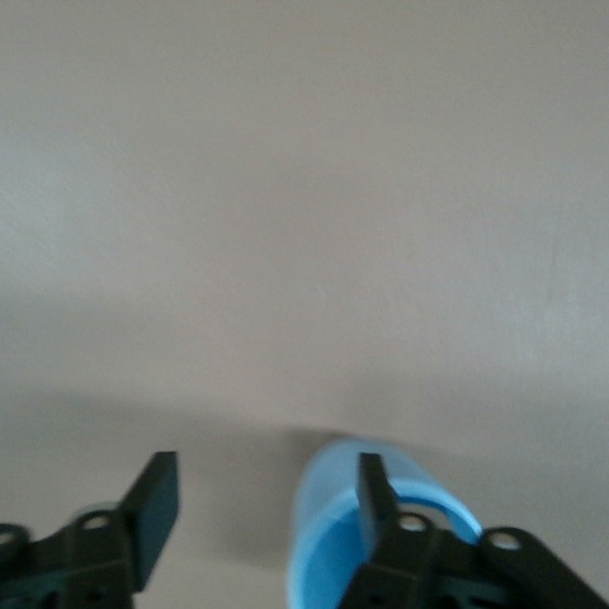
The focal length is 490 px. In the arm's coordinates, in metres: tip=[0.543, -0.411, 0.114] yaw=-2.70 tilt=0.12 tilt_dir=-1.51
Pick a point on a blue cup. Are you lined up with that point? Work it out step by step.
Blue cup: at (325, 558)
Spot straight below the gripper: (270, 425)
Error right in the image ≈ 0.023 m
Error up in the image ≈ -0.038 m
Image right, in the arm's axes = (cos(yaw), sin(yaw)) = (cos(-2.70), sin(-2.70)) = (-0.904, -0.427)
Image up, in the arm's axes = (-sin(yaw), cos(yaw)) = (0.427, -0.904)
Move = error right × image right + error up × image up = 0.023 × (-0.904, -0.427) + (-0.038) × (0.427, -0.904) = (-0.037, 0.025) m
Target = tip + move = (0.543, -0.411) + (-0.037, 0.025) = (0.506, -0.386) m
Length of the move = √((-0.037)² + 0.025²) = 0.045 m
Lined up (within 0.02 m)? 0.045 ≥ 0.02, so no
